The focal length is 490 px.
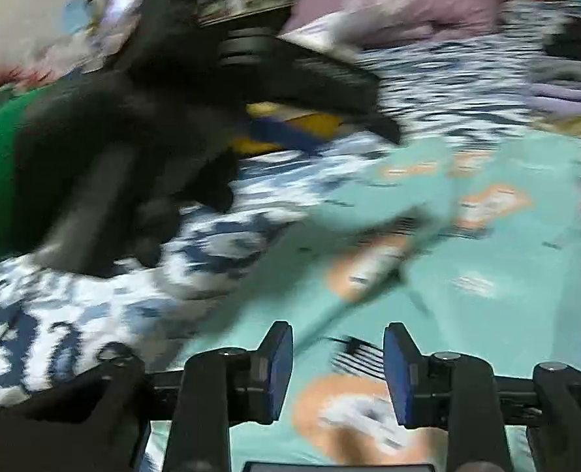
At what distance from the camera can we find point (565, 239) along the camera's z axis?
0.823 ft

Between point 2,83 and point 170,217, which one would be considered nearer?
point 170,217

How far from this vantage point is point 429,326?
0.242 metres

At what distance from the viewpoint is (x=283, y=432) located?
0.204 meters

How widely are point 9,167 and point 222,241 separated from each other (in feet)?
0.755

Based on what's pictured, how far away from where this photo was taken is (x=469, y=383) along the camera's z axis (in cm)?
8.6

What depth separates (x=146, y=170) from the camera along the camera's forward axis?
0.213 m

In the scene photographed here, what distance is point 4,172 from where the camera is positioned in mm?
181

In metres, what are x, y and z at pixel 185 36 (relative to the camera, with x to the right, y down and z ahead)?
(-0.047, -0.085, 0.194)

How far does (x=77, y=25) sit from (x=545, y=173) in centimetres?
190.8

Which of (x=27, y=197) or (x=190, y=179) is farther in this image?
(x=190, y=179)

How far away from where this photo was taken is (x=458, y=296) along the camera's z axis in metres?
0.235

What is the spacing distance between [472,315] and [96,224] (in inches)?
7.01

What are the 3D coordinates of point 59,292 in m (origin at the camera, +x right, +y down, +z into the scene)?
(-0.202, 0.050, 0.388)

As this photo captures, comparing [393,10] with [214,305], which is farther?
[393,10]

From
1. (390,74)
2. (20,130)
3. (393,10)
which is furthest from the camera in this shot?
(393,10)

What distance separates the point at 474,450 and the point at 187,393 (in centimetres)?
5.1

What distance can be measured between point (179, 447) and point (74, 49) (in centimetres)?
174.9

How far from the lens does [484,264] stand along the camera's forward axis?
9.92 inches

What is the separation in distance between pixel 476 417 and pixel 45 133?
0.190 meters

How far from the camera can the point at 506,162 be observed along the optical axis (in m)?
0.364

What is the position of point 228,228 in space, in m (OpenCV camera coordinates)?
(-0.054, -0.006, 0.419)

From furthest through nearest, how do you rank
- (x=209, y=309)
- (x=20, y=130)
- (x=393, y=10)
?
(x=393, y=10) > (x=209, y=309) > (x=20, y=130)
